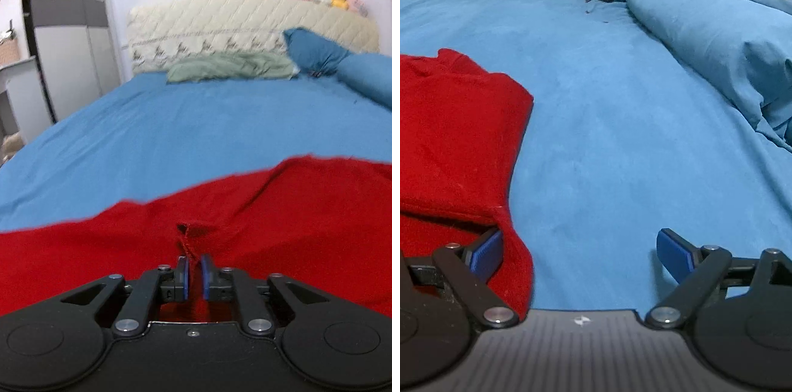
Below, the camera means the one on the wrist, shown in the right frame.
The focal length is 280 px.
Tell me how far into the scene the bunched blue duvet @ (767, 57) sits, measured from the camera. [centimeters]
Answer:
about 28.4 centimeters
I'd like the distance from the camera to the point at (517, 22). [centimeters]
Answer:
about 46.4 centimeters
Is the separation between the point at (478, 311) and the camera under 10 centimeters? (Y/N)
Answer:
Y
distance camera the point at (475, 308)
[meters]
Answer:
about 0.062 meters
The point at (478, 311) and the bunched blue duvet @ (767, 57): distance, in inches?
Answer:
about 15.5 inches
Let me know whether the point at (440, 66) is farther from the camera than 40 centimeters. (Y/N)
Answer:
N
